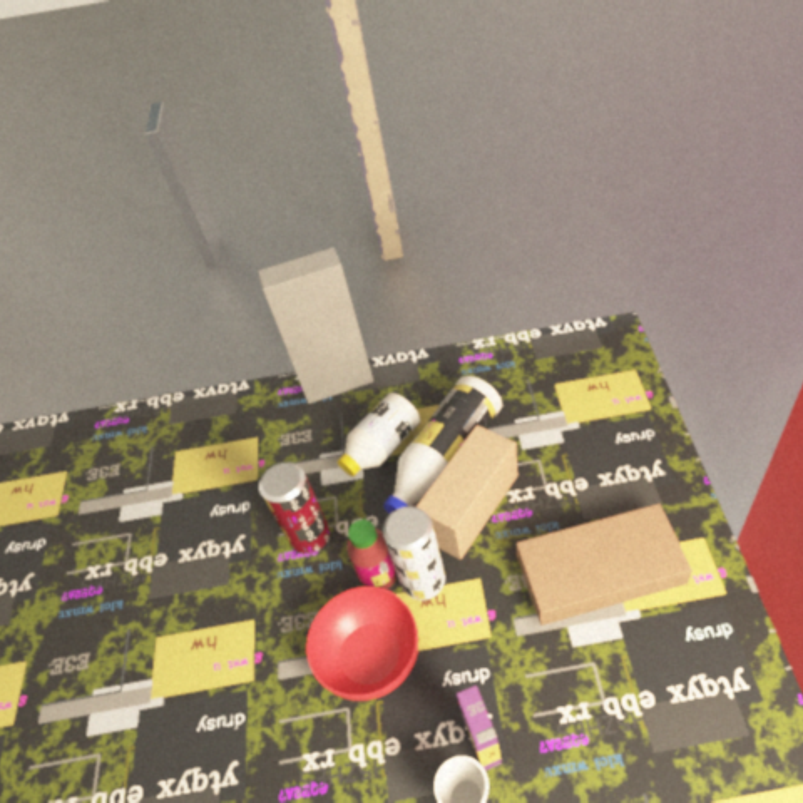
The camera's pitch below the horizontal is 50 deg.
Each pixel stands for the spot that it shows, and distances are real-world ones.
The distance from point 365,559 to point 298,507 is 4 inches.
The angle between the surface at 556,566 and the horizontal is 0 deg.
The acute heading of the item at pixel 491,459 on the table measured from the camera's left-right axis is 55 deg.
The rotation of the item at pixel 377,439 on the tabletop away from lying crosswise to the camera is 50 deg.
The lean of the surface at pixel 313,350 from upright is 0 deg.
